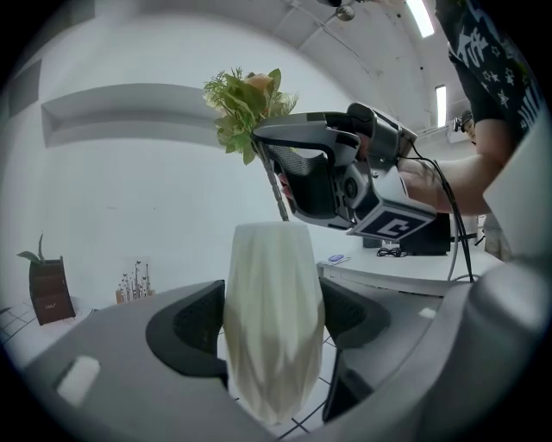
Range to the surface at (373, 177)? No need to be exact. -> Looks like 3 inches.
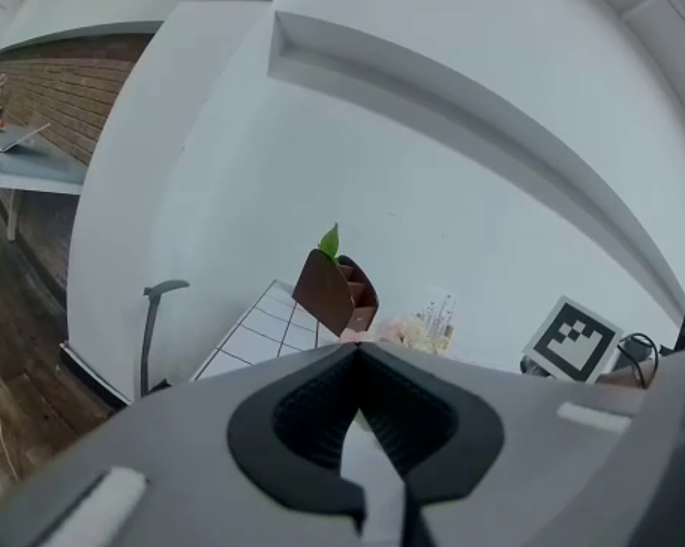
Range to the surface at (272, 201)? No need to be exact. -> Looks like 26 inches.
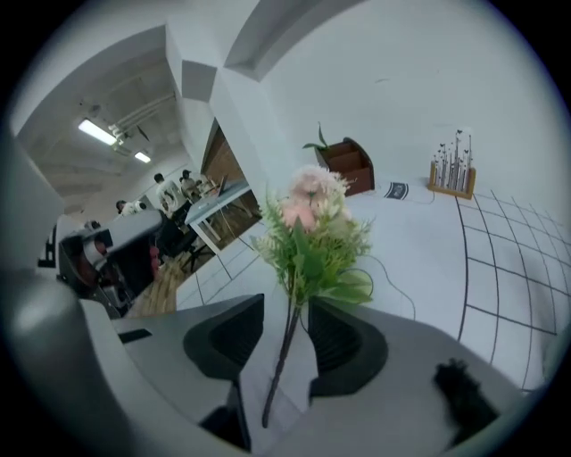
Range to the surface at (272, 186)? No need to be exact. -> Looks like 30 inches.
